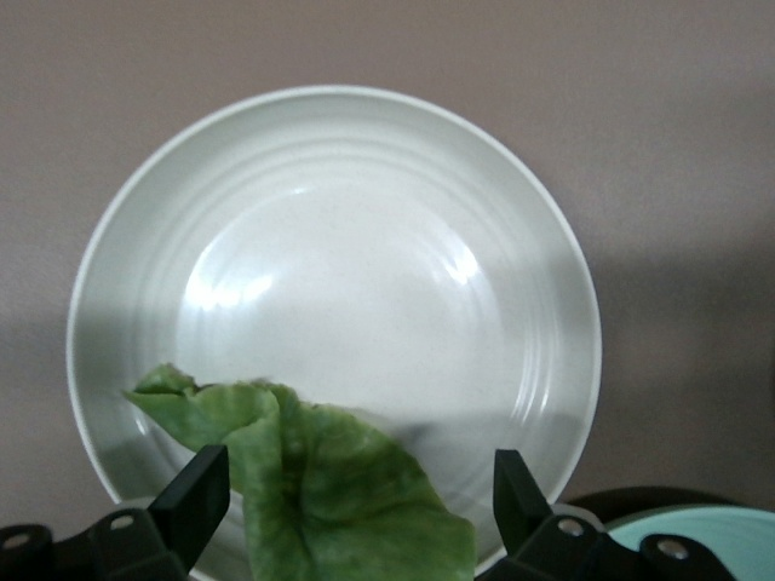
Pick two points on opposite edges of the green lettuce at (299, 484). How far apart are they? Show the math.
True size ~ 6.0 cm
Endpoints: (244, 531), (370, 425)
Apparent size = sqrt((370 - 244)**2 + (531 - 425)**2) = 165 px
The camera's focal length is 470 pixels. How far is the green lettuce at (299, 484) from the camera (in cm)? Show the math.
Depth = focal length * true size / apparent size = 470 * 6.0 / 165 = 17.1 cm
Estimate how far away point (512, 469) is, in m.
0.13
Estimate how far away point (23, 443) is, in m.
0.20
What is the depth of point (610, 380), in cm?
20.1
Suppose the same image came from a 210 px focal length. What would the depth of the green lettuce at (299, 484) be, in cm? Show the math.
Depth = focal length * true size / apparent size = 210 * 6.0 / 165 = 7.6 cm
